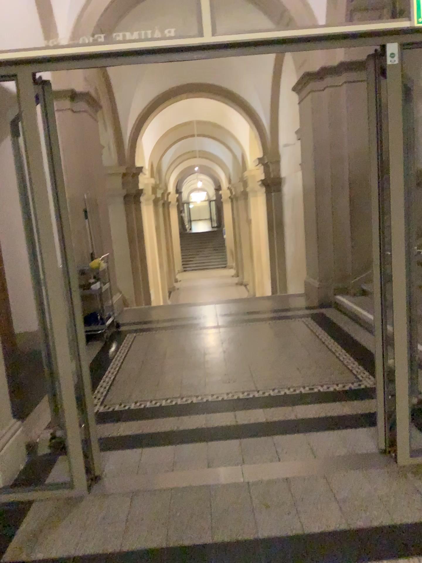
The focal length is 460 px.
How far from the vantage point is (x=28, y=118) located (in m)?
2.16

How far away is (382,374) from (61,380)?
5.66ft

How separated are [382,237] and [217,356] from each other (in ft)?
8.00

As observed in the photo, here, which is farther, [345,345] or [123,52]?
[345,345]

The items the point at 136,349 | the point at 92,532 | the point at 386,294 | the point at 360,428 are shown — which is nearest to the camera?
the point at 92,532

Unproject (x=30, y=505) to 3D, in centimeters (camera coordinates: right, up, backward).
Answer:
(-92, -115, -236)

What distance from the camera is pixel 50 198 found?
7.30 feet

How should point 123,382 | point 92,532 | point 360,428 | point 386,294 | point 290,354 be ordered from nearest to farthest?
point 92,532 → point 386,294 → point 360,428 → point 123,382 → point 290,354

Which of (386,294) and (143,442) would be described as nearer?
(386,294)

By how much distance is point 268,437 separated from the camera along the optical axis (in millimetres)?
2883

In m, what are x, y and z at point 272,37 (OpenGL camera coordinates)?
(0.28, 1.11, -2.13)

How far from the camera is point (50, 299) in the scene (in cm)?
231

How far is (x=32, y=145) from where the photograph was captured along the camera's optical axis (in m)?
2.18

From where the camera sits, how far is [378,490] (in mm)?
2279

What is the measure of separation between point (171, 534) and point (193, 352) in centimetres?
265

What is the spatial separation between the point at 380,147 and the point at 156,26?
1.23m

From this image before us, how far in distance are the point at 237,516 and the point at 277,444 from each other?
69 cm

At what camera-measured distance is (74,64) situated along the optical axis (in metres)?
2.11

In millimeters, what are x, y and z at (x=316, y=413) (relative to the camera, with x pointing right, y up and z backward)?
(710, -906, -3150)

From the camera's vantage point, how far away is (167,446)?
2.87 metres

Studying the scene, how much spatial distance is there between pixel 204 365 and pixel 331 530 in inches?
92.7

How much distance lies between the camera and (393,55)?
2180 millimetres

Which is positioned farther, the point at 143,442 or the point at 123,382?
the point at 123,382
